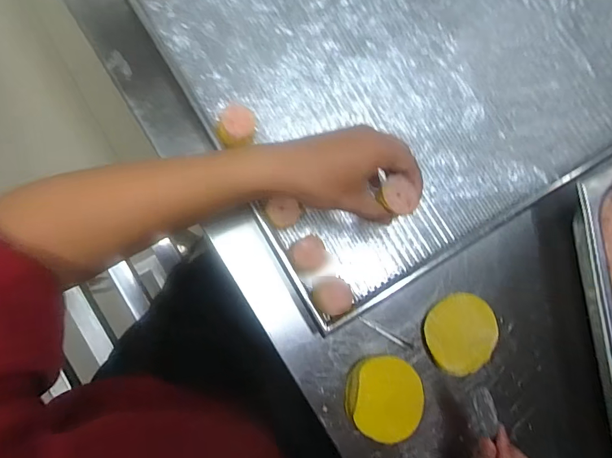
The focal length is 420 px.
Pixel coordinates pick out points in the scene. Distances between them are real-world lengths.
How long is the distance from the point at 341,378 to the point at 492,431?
0.15 m

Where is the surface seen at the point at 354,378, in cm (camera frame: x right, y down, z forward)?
(5.0, 15.3, 42.9)

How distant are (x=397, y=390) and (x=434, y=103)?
0.31 metres

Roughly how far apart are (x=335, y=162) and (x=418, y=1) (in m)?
0.27

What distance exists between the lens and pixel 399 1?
472 millimetres

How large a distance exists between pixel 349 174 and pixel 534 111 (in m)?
0.29

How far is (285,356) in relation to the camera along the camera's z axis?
437 mm

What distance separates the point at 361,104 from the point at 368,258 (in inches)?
6.75

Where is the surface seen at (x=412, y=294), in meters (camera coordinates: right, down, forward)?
(0.116, 0.071, 0.458)

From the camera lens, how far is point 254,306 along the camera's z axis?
1.447 ft

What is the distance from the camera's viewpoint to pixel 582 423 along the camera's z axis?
0.47m

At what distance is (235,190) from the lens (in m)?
0.35

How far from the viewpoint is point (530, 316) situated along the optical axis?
1.558ft

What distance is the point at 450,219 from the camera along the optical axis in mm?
458

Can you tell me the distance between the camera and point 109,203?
0.32 metres

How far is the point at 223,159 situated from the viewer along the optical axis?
1.115 feet

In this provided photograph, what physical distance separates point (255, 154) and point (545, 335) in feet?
1.27

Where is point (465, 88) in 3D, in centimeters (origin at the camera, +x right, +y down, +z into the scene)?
(17.9, -15.8, 47.2)
